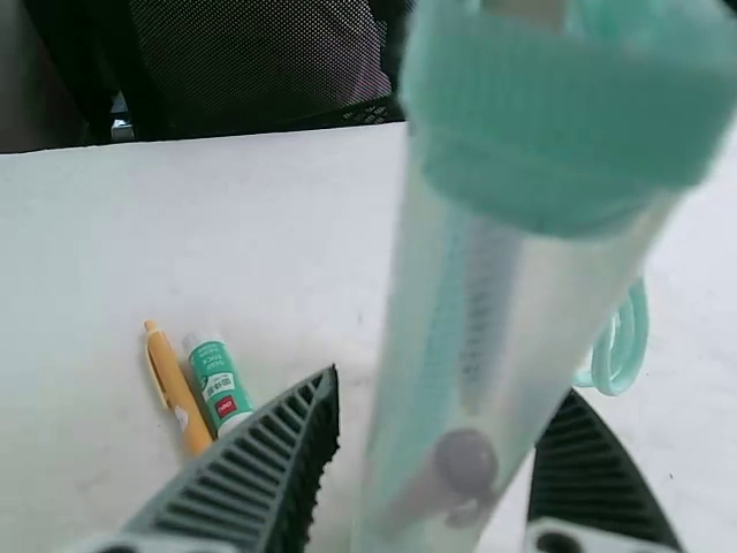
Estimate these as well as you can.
Input: What distance separates the point at 215,242 from the camera?
Output: 36.0 centimeters
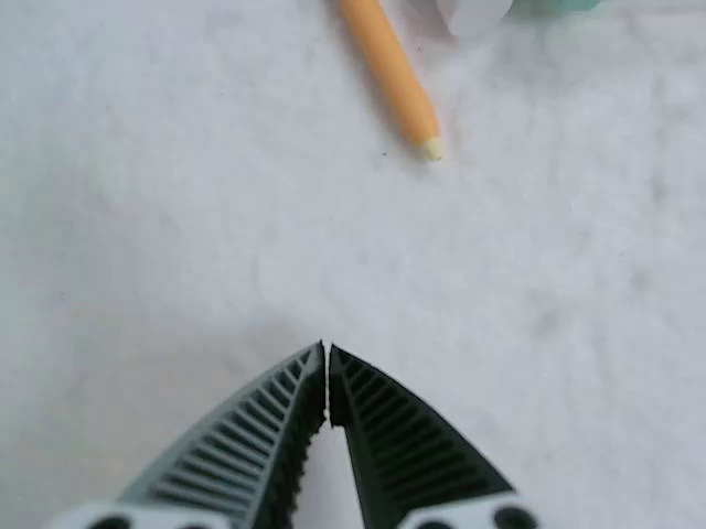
Input: What distance separates the point at 168,496 from the camera?
Output: 8.1 centimeters
